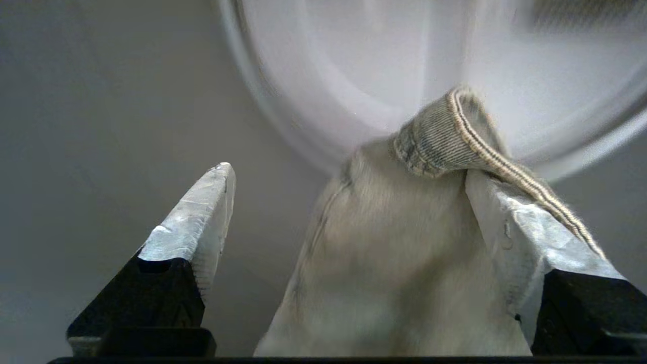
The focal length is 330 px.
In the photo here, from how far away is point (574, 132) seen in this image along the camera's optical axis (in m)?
0.497

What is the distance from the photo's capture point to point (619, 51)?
43.4 cm

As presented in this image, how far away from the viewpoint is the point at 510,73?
0.474 meters

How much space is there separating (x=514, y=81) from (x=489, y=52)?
2.32 inches

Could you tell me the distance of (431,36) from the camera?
1.546ft

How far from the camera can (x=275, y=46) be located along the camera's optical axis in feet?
1.649

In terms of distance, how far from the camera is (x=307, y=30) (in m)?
0.496

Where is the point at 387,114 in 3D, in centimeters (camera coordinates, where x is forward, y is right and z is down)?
(53.5, 10.4, -11.2)

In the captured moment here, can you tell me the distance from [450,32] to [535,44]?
0.117m

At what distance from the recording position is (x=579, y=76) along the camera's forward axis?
458 mm

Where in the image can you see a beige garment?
(404, 253)

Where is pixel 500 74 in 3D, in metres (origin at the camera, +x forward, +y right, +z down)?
(0.478, 0.259, -0.159)

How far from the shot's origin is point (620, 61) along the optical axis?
439mm
